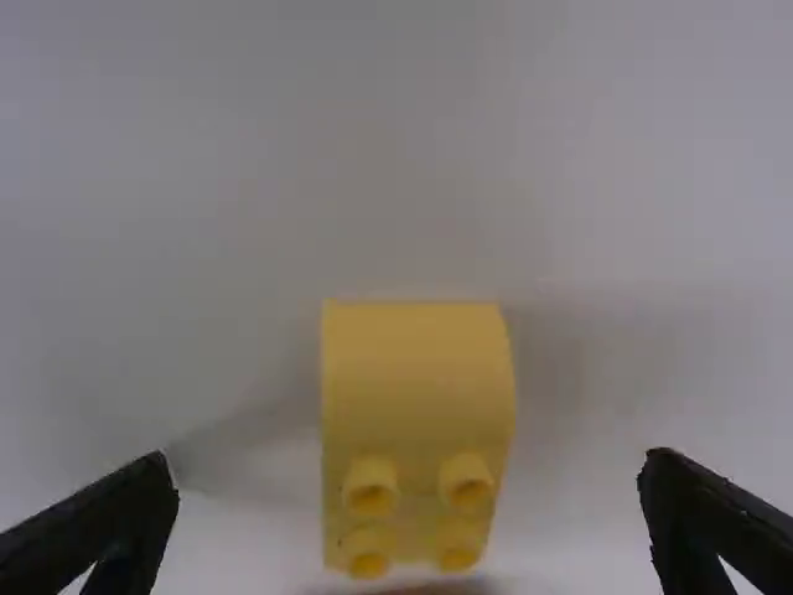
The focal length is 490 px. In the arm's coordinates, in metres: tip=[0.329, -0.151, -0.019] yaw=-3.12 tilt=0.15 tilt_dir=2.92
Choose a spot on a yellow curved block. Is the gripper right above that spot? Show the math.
Yellow curved block: at (420, 423)
Spot straight below the gripper: (409, 477)
Error right in the picture ≈ 0.000 m
Error up in the picture ≈ 0.022 m
Picture right, in the arm's axes = (cos(yaw), sin(yaw)) = (cos(-3.12), sin(-3.12)) = (-1.000, -0.022)
Picture up, in the arm's axes = (-sin(yaw), cos(yaw)) = (0.022, -1.000)
Move = error right × picture right + error up × picture up = 0.000 × (-1.000, -0.022) + 0.022 × (0.022, -1.000) = (0.000, -0.022) m
New position = tip + move = (0.329, -0.151) + (0.000, -0.022) = (0.329, -0.173) m
Length of the move = √(0.000² + (-0.022)²) = 0.022 m
Lined up (within 0.02 m)? 0.022 ≥ 0.02, so no
